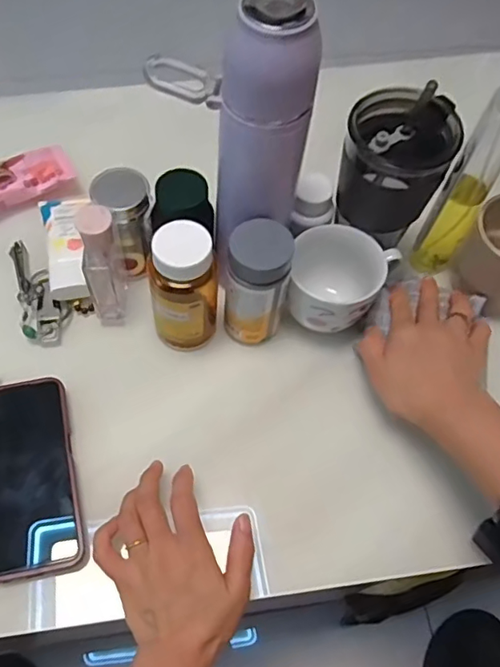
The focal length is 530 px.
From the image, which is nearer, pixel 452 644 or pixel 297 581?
pixel 297 581

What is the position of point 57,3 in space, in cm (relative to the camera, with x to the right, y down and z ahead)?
(-55.5, -91.3, 164.9)

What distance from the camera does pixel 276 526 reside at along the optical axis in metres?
0.565

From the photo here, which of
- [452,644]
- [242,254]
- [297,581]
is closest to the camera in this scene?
[242,254]

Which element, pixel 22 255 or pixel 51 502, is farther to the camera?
pixel 22 255

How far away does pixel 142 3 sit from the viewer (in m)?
1.692

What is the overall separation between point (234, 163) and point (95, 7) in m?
1.537

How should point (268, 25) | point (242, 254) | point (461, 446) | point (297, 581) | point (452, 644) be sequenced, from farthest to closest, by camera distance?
point (452, 644)
point (297, 581)
point (242, 254)
point (461, 446)
point (268, 25)

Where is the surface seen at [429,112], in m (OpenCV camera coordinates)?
(0.136, -0.164, 0.460)

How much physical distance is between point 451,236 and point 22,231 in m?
0.421

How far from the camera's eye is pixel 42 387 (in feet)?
1.456

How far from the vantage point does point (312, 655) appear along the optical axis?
74.9 cm

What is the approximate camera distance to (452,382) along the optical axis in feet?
1.357

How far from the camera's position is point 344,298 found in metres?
0.515

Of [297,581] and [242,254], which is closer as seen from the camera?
[242,254]

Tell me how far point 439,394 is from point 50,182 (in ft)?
1.416

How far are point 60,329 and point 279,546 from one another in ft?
1.073

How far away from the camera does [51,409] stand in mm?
433

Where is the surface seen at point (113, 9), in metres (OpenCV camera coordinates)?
(-0.402, -0.909, 1.683)

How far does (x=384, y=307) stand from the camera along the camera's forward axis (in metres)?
0.501

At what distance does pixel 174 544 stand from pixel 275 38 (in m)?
0.325

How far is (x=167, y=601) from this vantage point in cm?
34.5

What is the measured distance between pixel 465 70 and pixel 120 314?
511 mm
